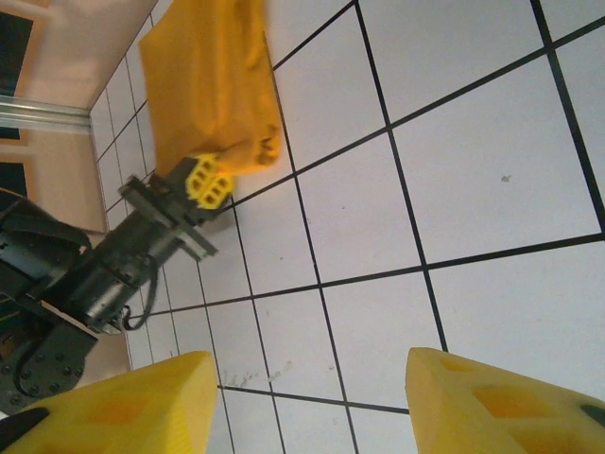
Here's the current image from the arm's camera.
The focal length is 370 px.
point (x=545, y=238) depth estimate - 7.8 in.
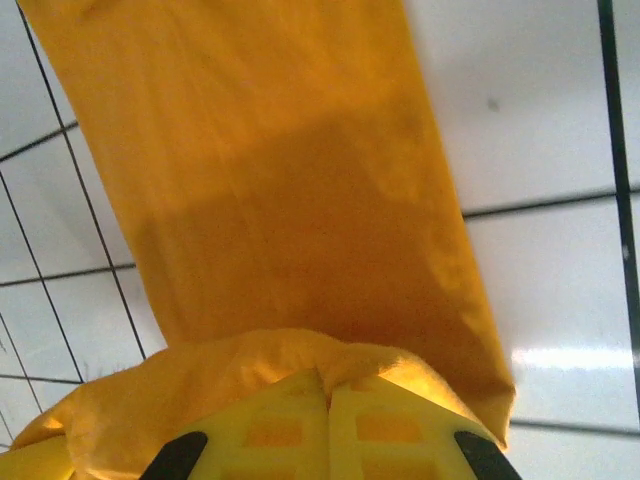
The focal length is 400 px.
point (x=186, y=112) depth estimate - 8.3 in.
